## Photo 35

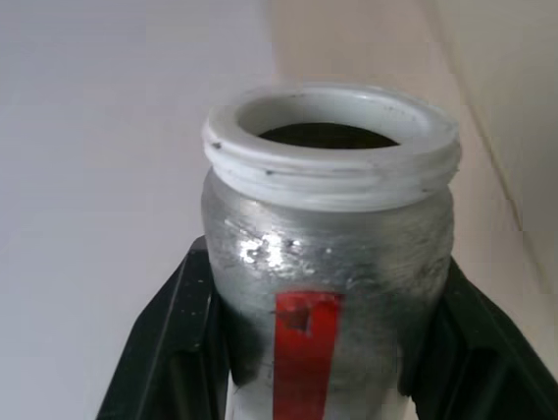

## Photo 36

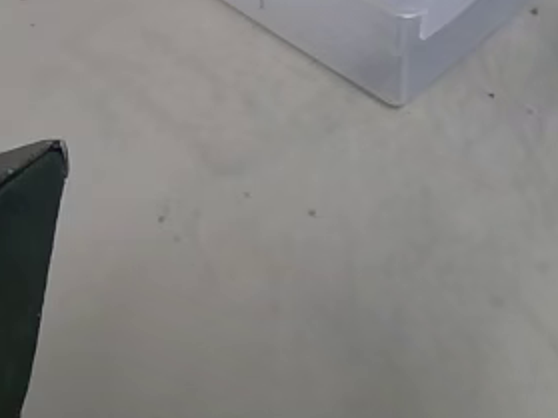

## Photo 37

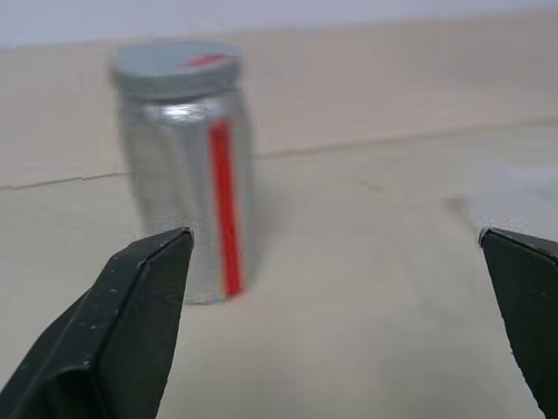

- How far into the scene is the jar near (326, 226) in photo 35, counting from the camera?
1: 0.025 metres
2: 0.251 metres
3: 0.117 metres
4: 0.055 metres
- 4
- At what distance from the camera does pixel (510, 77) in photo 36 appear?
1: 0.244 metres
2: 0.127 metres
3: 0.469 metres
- 1
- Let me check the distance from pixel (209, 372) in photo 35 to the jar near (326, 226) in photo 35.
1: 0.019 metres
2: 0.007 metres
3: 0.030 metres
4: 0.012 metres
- 3
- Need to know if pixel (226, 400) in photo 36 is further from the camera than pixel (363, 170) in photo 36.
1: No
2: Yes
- 1
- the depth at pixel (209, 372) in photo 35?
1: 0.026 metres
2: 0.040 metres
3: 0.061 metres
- 3
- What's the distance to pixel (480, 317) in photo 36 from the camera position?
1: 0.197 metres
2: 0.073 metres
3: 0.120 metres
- 1
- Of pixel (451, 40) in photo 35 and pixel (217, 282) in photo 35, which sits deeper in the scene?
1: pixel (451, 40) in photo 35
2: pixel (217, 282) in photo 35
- 1
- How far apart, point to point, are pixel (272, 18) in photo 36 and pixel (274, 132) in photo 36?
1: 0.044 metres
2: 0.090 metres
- 1
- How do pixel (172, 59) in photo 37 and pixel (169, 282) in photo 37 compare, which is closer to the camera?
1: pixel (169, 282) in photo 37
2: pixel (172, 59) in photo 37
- 1
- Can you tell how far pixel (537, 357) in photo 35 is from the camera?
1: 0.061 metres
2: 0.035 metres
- 1
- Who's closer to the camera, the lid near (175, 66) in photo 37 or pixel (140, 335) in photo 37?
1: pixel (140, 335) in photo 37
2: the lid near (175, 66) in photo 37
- 1
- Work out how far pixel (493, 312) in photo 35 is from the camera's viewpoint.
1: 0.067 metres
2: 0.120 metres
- 1
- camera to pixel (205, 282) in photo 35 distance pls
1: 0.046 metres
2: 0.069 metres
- 2
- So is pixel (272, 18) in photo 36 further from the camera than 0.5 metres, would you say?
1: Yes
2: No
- 2
